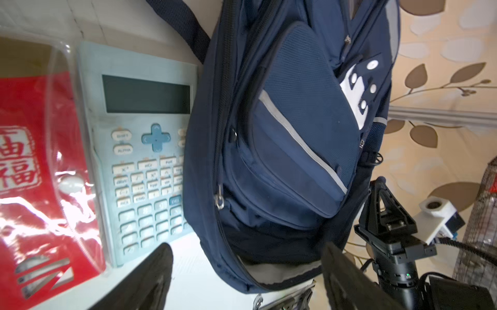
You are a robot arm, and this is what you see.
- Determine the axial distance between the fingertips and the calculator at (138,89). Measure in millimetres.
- The axial distance from the jaws to the calculator at (138,89) is 70 mm.
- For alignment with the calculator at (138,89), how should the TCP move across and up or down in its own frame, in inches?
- To line the gripper up with the calculator at (138,89) in its own frame, it should move 3.1 in to the left and 2.8 in up.
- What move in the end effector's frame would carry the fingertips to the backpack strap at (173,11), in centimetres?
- In the end effector's frame, the offset from the fingertips to the backpack strap at (173,11) is 5.9 cm to the left, 12.1 cm up and 10.8 cm forward.
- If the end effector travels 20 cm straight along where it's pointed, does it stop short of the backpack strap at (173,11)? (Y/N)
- N
